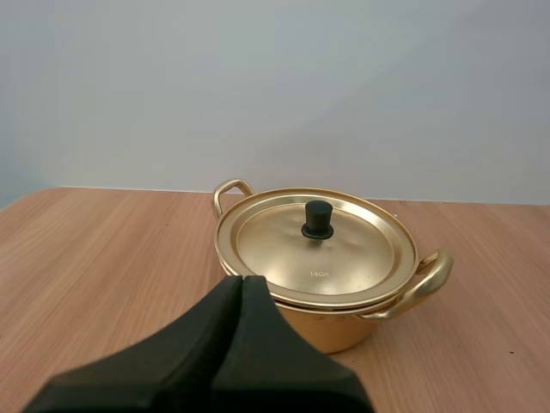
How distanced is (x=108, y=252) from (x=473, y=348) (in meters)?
0.37

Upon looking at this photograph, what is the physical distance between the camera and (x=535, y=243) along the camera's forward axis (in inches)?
16.52

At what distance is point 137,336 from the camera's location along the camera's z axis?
10.70 inches

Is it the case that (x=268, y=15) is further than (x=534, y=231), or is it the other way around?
(x=534, y=231)

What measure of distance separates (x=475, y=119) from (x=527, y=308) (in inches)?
9.98

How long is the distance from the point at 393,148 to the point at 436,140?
0.06 meters

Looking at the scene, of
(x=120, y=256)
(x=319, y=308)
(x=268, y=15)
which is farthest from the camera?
(x=268, y=15)

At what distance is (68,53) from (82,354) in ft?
1.17

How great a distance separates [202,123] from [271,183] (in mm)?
129

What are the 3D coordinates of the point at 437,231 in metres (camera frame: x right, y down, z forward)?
(0.205, 0.033, 0.435)

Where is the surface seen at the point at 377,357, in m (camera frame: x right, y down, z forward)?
(0.077, 0.121, 0.265)

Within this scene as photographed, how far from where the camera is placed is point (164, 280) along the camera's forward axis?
0.33 meters

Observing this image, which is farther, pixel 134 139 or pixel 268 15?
pixel 134 139

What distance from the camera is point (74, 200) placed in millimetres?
465

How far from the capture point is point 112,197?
0.48 m

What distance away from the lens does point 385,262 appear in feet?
0.85

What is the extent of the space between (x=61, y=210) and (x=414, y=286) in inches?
17.39

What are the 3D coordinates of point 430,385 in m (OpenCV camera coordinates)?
(0.111, 0.134, 0.245)

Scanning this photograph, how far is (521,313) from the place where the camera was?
313mm

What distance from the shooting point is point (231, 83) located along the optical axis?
16.77 inches

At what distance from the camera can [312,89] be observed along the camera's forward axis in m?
0.43

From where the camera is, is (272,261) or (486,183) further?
(486,183)

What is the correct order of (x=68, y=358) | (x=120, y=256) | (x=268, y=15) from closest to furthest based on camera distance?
1. (x=68, y=358)
2. (x=120, y=256)
3. (x=268, y=15)
